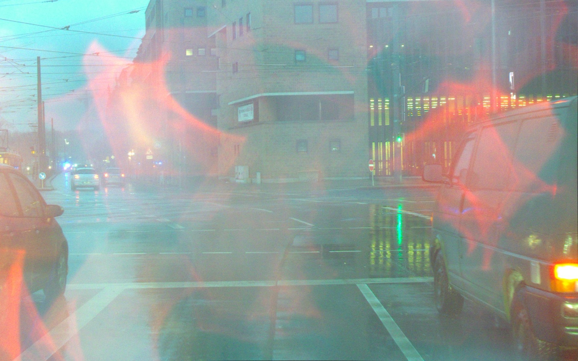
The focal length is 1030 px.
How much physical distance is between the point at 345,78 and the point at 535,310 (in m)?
69.4

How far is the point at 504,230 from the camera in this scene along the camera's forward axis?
729 cm

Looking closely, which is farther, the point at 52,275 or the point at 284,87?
the point at 284,87

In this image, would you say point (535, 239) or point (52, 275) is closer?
point (535, 239)

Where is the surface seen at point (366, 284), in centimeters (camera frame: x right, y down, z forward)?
(97, 130, 1260)

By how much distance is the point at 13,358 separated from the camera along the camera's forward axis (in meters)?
8.34

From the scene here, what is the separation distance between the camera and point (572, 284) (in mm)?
6106

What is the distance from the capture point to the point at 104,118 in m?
19.5

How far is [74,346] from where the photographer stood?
842 centimetres

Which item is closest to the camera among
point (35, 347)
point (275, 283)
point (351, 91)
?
point (35, 347)

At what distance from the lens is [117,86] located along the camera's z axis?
19.4 m

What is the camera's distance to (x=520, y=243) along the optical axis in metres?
6.39

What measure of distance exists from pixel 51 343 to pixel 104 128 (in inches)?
445

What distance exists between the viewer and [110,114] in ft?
64.3

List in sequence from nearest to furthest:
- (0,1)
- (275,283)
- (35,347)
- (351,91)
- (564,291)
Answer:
(564,291) < (35,347) < (275,283) < (0,1) < (351,91)

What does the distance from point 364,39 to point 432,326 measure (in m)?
69.6

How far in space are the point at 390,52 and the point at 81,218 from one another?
67.5 m

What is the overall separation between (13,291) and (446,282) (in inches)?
169

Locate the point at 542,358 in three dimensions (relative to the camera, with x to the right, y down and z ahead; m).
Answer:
(1.51, 1.07, 6.09)

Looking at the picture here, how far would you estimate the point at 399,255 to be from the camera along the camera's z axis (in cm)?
623

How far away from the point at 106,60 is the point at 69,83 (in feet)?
2.66

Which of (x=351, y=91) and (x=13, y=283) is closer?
(x=13, y=283)

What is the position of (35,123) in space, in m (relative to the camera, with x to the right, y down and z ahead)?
(-4.68, -0.98, 19.17)
